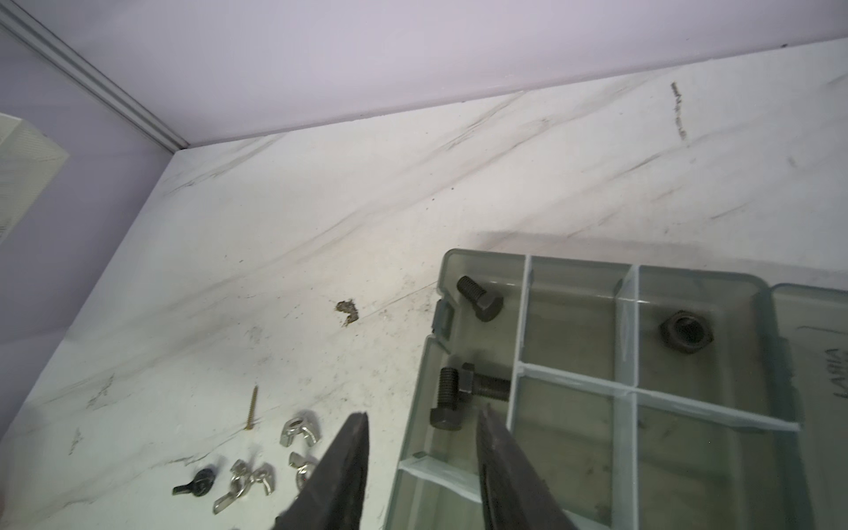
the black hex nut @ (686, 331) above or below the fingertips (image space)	above
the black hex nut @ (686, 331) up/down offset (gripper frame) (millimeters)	down 45
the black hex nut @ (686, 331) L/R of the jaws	right
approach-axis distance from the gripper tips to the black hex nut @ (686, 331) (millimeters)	93
